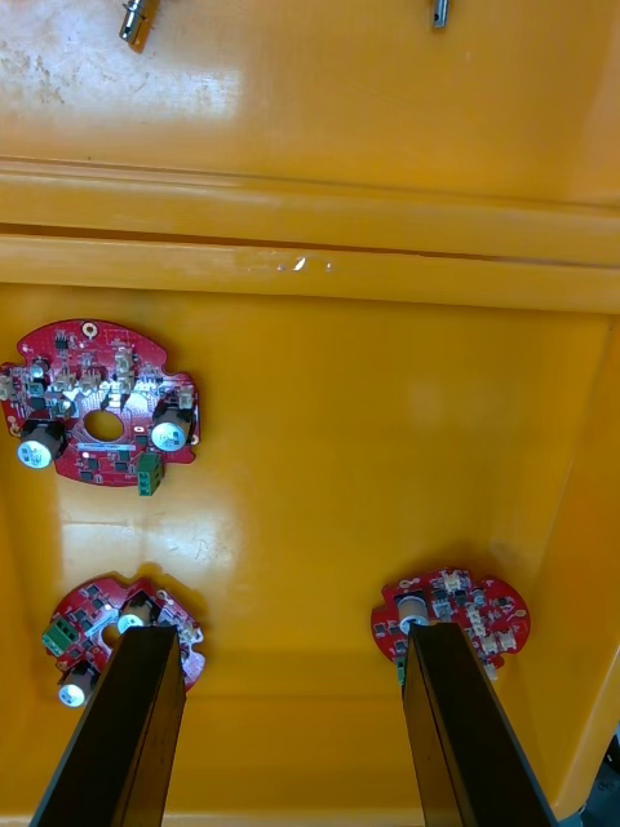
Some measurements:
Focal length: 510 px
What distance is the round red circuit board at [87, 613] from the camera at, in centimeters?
About 28.7 cm

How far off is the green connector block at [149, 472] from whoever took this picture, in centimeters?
About 24.0 cm

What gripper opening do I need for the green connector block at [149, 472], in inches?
About 0.5 in

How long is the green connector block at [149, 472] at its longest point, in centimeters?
About 2.0 cm

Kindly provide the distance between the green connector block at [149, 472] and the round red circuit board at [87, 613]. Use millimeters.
About 111 mm

